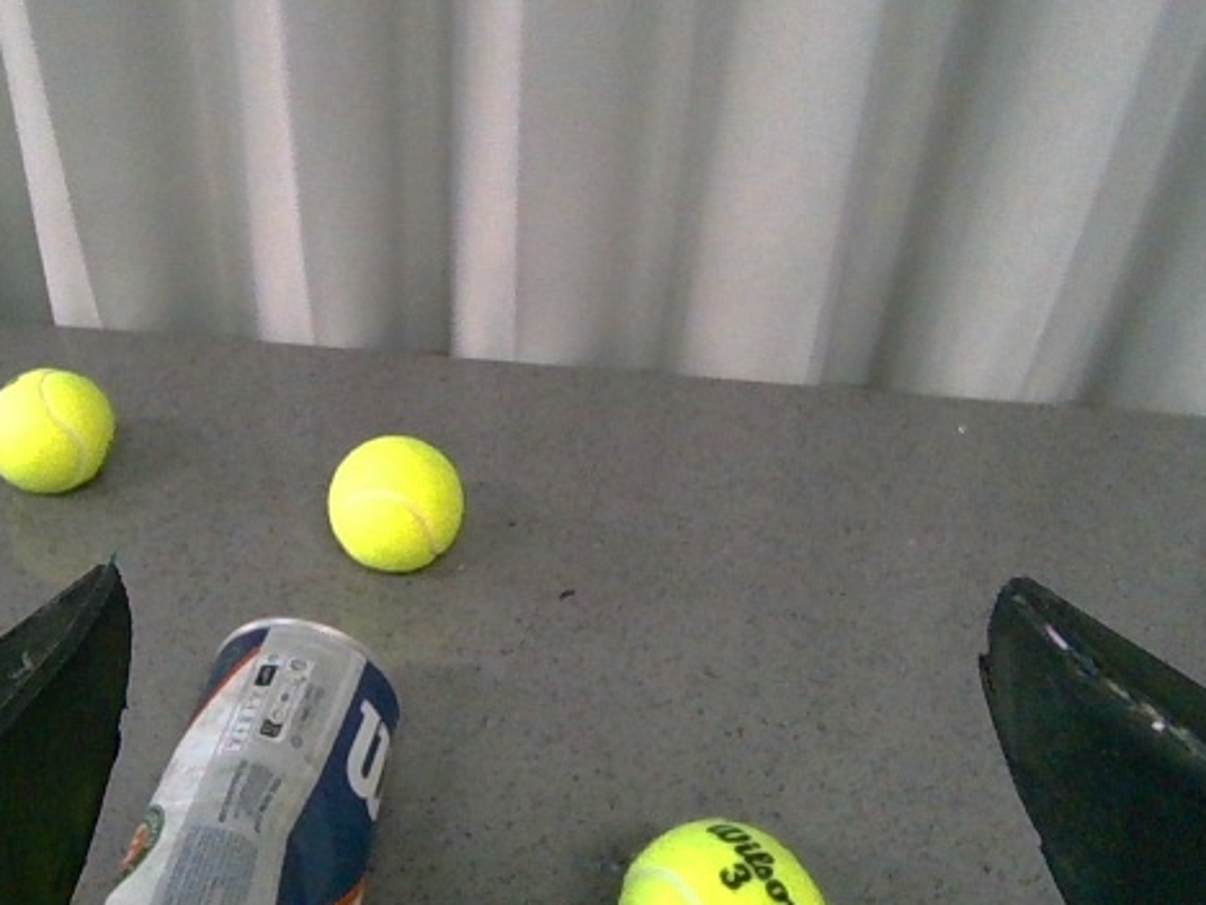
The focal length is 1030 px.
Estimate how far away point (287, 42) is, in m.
0.604
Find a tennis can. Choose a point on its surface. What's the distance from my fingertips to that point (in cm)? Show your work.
Where the fingertips would meet: pixel (537, 601), depth ~ 10.0 cm
Tennis can: pixel (240, 885), depth ~ 30.1 cm
Ahead = object depth - fingertip depth = 30.1 - 10.0 = 20.1 cm
Right of the fingertips ~ -7.2 cm
Down from the fingertips ~ 12.9 cm
Total distance = sqrt(ahead**2 + right**2 + down**2) = sqrt(20.1**2 + (-7.2)**2 + 12.9**2) = 24.9 cm
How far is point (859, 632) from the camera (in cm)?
49.4
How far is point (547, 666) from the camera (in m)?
0.471
